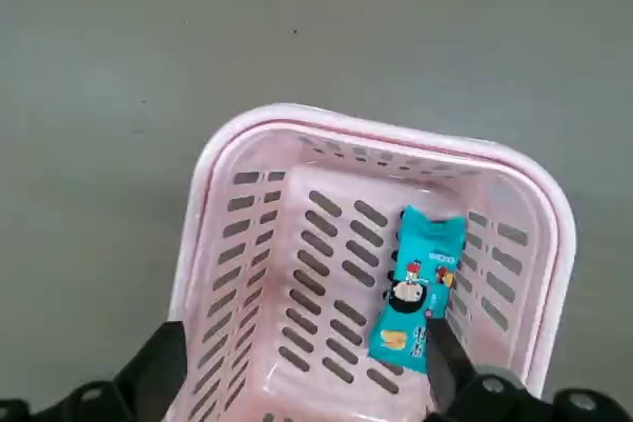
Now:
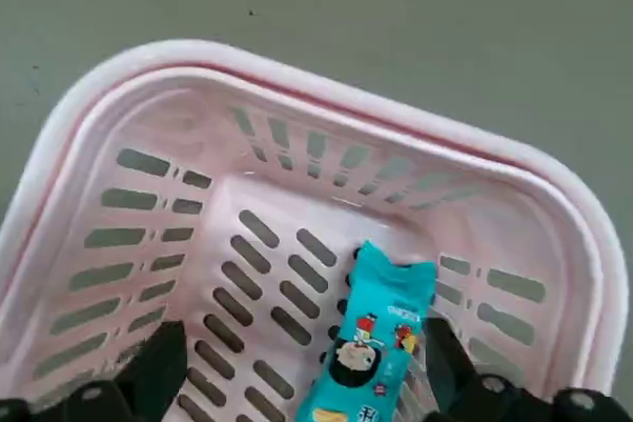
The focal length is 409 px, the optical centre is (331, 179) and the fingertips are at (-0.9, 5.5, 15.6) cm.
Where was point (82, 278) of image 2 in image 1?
[223, 256]
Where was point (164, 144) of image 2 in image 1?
[257, 162]
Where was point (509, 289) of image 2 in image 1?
[509, 237]
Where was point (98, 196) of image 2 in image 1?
[226, 206]
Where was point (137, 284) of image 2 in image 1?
[249, 256]
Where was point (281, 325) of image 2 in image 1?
[351, 273]
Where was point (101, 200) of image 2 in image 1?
[227, 208]
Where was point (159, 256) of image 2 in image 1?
[259, 234]
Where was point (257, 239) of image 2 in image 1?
[324, 211]
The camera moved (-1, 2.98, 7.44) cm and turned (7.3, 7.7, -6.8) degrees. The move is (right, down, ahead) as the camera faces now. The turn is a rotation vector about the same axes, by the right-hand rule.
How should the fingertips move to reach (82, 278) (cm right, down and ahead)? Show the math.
Match in image 1: (223, 256)
Lens distortion: small
Without the rotation = (223, 256) rotated by (-7.3, -7.7, 6.8) degrees = (145, 299)
Parallax in x = 145 - 82 = 63 px
Pixels from centre = 145 - 331 = -186 px
Depth = (focal length · move right - pixels from centre · move ahead) / parallax = (409 · (-1) - (-186) · 7.44) / 63 = (-409 - (-1383.84)) / 63 = 974.84 / 63 = 15.5 cm
Right of the camera = (x - centre x) · depth / focal length = (82 - 331) · 15.5 / 409 = -9.4 cm
Down from the camera = (y - centre y) · depth / focal length = (278 - 179) · 15.5 / 409 = 3.8 cm
From the fingertips = (right, down, depth) - fingertips = (-9.4, 3.8, 15.5) - (-0.9, 5.5, 15.6) = (-8.5, -1.7, -0.1) cm
Would the fingertips close on that exact spot? no
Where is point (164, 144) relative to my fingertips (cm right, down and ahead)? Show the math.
Match in image 1: (257, 162)
Lens distortion: small
Without the rotation = (257, 162) rotated by (-7.3, -7.7, 6.8) degrees = (198, 202)
Parallax in y = 202 - 144 = 58 px
Pixels from centre = 202 - 179 = 23 px
Depth = (focal length · move down - pixels from centre · move ahead) / parallax = (409 · 2.98 - 23 · 7.44) / 58 = (1218.82 - 171.12) / 58 = 1047.7 / 58 = 18.1 cm
Right of the camera = (x - centre x) · depth / focal length = (164 - 331) · 18.1 / 409 = -7.4 cm
Down from the camera = (y - centre y) · depth / focal length = (144 - 179) · 18.1 / 409 = -1.5 cm
From the fingertips = (right, down, depth) - fingertips = (-7.4, -1.5, 18.1) - (-0.9, 5.5, 15.6) = (-6.5, -7.0, 2.5) cm
Would the fingertips close on that exact spot? no
